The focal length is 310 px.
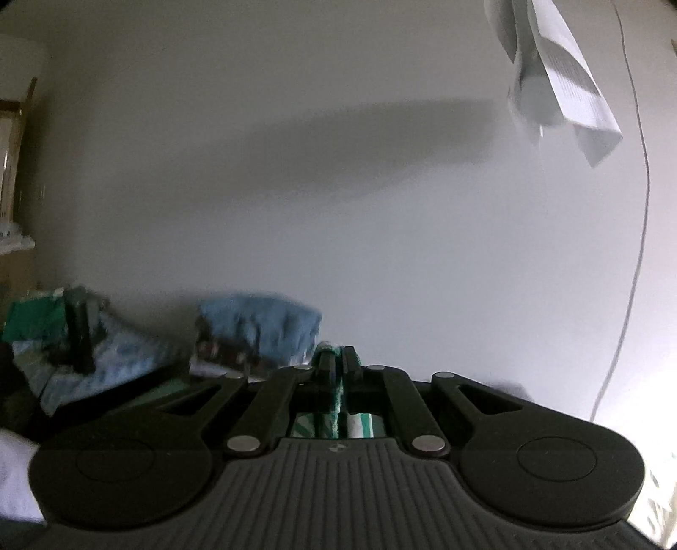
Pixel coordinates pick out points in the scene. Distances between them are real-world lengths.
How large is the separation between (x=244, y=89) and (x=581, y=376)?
123.0 cm

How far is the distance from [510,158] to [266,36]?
2.515ft

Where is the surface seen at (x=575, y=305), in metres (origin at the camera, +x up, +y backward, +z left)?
(-0.064, -0.618, -0.579)

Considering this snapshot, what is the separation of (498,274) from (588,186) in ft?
1.10

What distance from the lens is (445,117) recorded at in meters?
0.64

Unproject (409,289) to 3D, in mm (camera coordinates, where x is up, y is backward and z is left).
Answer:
(-24, -732, -163)

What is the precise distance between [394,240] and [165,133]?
83.4 centimetres

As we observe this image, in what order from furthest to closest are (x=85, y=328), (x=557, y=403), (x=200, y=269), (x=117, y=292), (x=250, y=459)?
(x=117, y=292) → (x=200, y=269) → (x=557, y=403) → (x=85, y=328) → (x=250, y=459)

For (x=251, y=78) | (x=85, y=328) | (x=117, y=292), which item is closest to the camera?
(x=85, y=328)

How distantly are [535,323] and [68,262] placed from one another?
189.2cm

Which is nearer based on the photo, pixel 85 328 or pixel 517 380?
pixel 85 328

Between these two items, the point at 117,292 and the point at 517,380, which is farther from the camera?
the point at 117,292

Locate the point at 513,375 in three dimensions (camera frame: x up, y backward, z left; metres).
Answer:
(-0.244, -0.685, -0.435)

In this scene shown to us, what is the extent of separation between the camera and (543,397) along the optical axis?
664 millimetres

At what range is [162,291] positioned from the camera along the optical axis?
37.51 inches

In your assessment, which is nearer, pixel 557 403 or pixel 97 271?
pixel 557 403

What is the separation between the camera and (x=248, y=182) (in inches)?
31.79

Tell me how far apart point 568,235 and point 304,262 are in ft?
2.18

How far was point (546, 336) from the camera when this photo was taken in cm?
65.0

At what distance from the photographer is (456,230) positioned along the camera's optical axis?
0.68 m

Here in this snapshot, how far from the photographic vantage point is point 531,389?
0.67 meters

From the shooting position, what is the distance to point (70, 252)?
1.12 meters

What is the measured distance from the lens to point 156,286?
95.7 cm
